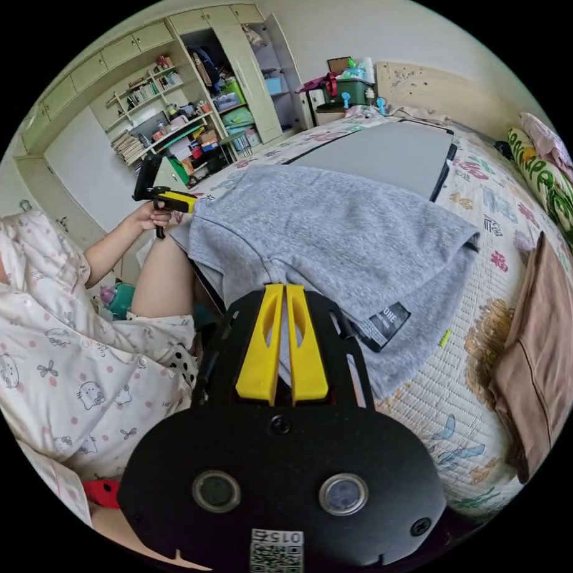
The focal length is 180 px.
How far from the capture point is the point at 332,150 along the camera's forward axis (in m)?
0.688

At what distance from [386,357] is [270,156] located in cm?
110.5

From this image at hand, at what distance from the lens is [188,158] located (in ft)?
7.806

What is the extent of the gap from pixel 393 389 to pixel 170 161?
12.149 ft

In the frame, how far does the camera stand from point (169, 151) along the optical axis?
204.7 cm

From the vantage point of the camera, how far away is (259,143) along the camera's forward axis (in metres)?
2.728

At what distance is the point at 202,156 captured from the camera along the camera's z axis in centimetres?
255.7

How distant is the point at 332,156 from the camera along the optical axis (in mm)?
637

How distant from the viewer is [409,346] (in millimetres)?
218

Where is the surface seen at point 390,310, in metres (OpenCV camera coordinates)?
(0.170, 0.038, 0.257)

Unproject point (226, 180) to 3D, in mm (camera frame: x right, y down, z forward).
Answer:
(-317, -572, 819)

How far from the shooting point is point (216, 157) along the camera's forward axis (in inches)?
97.50

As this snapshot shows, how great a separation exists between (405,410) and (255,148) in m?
3.821

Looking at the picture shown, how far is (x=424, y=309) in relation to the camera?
9.87 inches

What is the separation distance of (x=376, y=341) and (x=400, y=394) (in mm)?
101

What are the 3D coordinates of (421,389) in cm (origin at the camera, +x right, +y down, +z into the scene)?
(21.3, 15.8, 20.0)

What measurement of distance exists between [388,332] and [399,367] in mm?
58

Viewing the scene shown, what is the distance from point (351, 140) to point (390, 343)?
1.042 m
